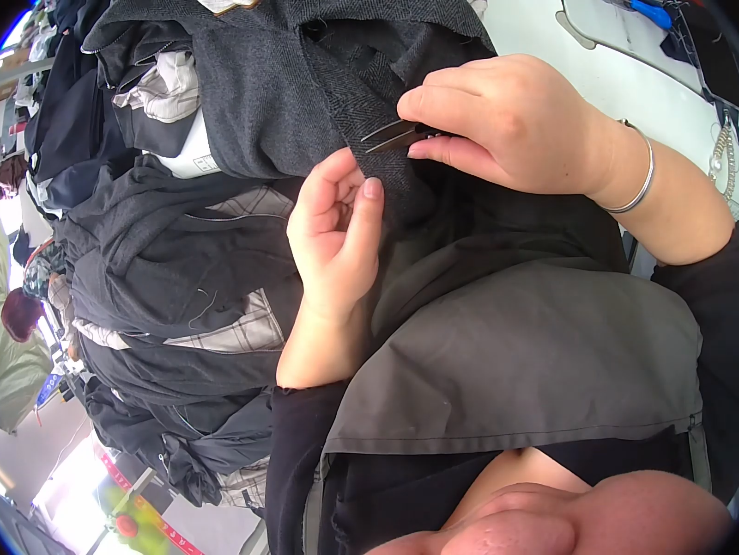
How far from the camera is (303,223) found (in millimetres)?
173

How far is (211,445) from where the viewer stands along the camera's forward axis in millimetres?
363

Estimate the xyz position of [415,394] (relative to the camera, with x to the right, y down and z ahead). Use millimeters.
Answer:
(30, 75, 170)

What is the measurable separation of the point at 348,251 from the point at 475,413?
0.14 m

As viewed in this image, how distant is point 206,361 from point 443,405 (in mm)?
337

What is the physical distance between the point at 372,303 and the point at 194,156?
338mm

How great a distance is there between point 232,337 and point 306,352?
169 millimetres

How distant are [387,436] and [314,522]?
96 mm

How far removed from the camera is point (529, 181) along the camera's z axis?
0.13m

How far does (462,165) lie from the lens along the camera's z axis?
152mm

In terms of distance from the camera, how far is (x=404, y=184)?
0.17 m

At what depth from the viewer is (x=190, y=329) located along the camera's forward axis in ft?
1.06

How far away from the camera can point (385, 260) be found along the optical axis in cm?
41.6

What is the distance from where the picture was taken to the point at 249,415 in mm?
381

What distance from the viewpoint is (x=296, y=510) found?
15.3cm

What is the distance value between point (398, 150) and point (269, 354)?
0.33m

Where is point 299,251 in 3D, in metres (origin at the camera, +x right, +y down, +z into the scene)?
(-0.046, -0.017, 0.184)

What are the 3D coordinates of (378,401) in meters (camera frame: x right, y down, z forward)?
(0.006, 0.079, 0.170)
